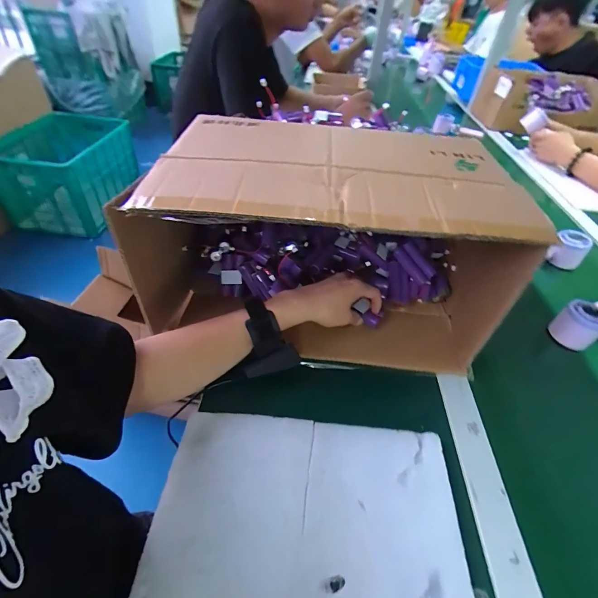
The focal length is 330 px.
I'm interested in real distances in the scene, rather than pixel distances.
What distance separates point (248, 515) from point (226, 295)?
295 mm

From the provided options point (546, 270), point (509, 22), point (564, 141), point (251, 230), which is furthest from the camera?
point (509, 22)

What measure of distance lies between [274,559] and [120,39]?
9.490 feet

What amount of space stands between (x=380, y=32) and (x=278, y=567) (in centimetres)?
174.9

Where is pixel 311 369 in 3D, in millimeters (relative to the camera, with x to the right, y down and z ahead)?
(17, 93, 438)

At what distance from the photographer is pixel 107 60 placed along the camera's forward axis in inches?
84.42

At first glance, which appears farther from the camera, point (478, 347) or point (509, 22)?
point (509, 22)

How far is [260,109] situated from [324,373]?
1.570 ft

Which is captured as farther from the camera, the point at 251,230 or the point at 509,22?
the point at 509,22

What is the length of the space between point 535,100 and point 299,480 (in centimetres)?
162.5

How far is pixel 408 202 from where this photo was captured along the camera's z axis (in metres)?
0.365

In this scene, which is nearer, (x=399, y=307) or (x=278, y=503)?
(x=278, y=503)

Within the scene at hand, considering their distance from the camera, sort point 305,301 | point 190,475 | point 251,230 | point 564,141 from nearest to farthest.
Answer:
point 190,475, point 305,301, point 251,230, point 564,141

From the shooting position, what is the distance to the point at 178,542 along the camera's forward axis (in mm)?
293

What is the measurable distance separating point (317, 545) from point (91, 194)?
6.830 ft

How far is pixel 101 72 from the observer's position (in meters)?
2.177

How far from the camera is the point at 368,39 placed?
158.6 cm

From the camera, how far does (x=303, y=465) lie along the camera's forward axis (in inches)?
13.49

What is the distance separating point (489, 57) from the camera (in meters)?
1.353

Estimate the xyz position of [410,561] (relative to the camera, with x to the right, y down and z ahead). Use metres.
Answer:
(0.098, 0.232, 0.294)

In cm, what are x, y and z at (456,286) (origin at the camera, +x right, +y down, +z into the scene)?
(24.7, -1.9, 52.3)

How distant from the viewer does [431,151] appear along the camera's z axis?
1.385 ft

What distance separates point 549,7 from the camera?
1545mm
